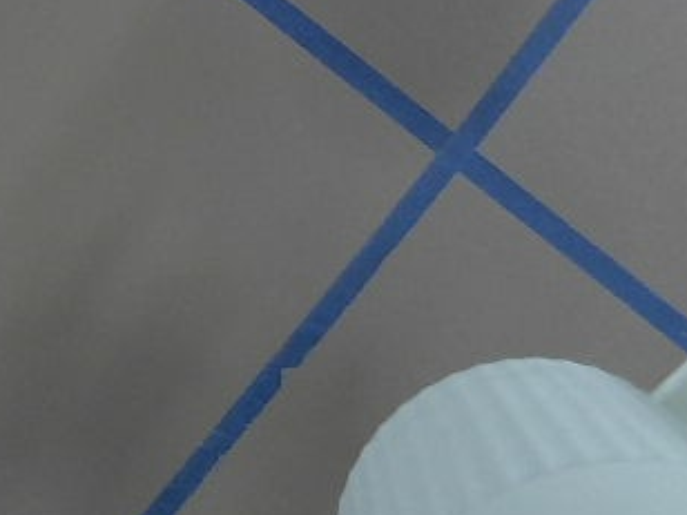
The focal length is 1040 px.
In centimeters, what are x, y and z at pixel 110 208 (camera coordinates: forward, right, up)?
(37.6, -8.5, 1.8)

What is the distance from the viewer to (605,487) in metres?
0.159

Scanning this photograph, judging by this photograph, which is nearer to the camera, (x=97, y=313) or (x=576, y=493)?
(x=576, y=493)

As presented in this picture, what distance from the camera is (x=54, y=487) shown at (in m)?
0.391

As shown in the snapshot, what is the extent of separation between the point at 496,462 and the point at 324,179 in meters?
0.219

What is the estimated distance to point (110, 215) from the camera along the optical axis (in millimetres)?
377

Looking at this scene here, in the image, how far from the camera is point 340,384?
0.390 m

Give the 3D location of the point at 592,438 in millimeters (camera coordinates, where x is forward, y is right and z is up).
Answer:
(177, 41, -30)

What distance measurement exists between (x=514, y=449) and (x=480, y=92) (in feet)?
0.734

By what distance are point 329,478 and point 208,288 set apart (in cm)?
8.5

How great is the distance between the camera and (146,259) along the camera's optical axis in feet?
1.246

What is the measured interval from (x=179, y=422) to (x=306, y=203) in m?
0.095

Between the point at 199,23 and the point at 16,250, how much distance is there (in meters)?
0.107

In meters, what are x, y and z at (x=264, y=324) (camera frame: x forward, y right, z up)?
(0.385, -0.029, -0.025)

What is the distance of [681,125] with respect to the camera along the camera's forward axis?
1.251ft

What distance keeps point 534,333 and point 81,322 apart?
168 mm

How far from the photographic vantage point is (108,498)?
393 millimetres

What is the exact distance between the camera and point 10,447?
0.388 meters

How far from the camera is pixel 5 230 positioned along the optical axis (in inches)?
14.79

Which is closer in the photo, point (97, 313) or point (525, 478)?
point (525, 478)
